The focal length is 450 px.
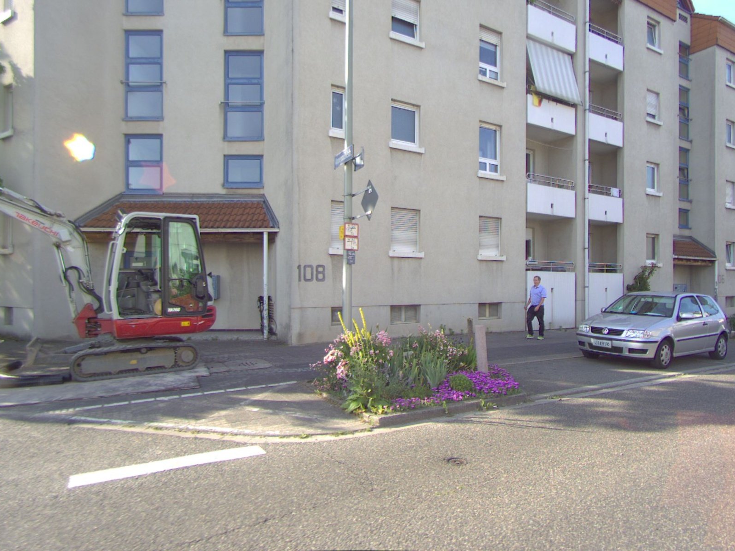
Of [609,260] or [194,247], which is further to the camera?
[609,260]

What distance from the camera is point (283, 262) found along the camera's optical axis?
10.7 m

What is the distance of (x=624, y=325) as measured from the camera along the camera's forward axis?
28.2 feet

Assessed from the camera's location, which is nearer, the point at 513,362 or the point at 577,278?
the point at 513,362

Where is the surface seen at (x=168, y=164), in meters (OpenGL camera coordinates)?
(-5.43, 2.90, -12.32)

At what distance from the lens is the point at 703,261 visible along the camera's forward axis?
21107 millimetres

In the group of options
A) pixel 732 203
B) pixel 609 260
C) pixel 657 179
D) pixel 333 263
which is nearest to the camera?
pixel 333 263

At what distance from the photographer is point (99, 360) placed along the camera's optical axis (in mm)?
6820

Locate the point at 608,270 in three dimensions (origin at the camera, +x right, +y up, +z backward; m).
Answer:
(9.00, 0.18, -16.93)

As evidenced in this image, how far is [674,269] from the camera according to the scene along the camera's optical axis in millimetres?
21186

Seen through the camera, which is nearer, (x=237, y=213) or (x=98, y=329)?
(x=98, y=329)

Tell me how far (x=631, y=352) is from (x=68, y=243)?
994 cm

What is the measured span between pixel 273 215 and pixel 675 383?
8.90 meters

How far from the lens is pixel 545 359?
8991 millimetres

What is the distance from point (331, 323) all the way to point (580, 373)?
18.8 feet

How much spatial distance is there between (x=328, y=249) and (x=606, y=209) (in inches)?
458

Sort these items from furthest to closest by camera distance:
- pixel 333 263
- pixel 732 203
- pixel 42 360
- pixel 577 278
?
1. pixel 732 203
2. pixel 577 278
3. pixel 333 263
4. pixel 42 360

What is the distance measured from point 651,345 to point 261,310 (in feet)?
27.5

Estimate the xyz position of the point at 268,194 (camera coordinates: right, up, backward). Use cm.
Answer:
(-255, 201, -1166)

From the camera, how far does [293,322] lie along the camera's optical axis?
1056cm

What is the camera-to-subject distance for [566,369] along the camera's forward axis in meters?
8.09

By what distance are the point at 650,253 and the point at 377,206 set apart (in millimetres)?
13283

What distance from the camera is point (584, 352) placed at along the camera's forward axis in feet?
31.7
